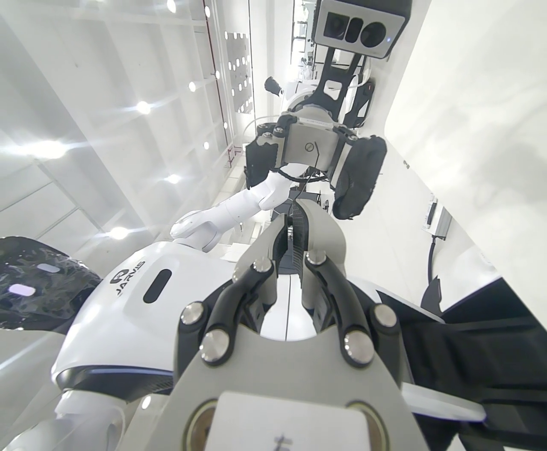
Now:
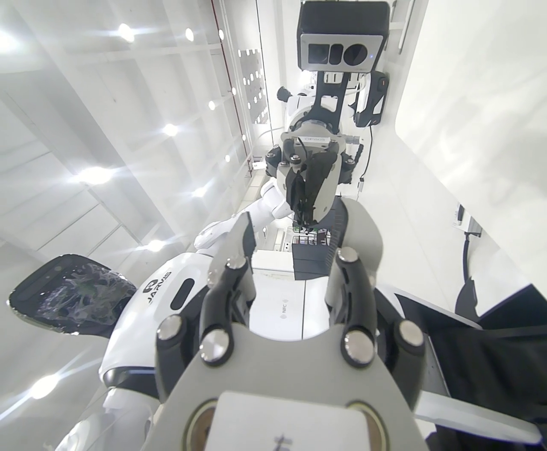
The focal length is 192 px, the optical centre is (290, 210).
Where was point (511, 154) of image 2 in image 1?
[497, 163]
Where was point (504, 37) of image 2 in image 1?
[500, 52]
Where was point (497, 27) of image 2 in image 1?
[495, 42]
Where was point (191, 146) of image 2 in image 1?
[167, 128]
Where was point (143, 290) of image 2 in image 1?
[111, 281]
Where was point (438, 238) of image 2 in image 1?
[407, 240]
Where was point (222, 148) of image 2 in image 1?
[200, 134]
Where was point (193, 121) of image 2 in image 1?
[170, 101]
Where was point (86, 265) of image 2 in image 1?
[37, 250]
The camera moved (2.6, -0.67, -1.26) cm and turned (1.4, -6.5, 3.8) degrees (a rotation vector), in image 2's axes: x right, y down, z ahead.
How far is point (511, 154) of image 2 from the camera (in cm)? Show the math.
Same point in image 1: (497, 163)
Lens distortion: small
Corrected for the turn = (497, 163) rotated by (-1.4, 6.5, -3.8) degrees = (545, 145)
Shift in x = 545 - 511 = 34 px
Pixels from centre = 545 - 290 = 255 px
Depth = (focal length · move right - pixels from centre · move ahead) / shift = (192 · 2.6 - 255 · (-1.26)) / 34 = (499.2 - (-321.3)) / 34 = 820.5 / 34 = 24.1 cm
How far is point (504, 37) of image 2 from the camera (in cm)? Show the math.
Same point in image 1: (500, 52)
Lens distortion: small
Corrected for the turn = (500, 52) rotated by (-1.4, 6.5, -3.8) degrees = (536, 22)
Shift in x = 536 - 504 = 32 px
Pixels from centre = 536 - 290 = 246 px
Depth = (focal length · move right - pixels from centre · move ahead) / shift = (192 · 2.6 - 246 · (-1.26)) / 32 = (499.2 - (-309.96)) / 32 = 809.16 / 32 = 25.3 cm
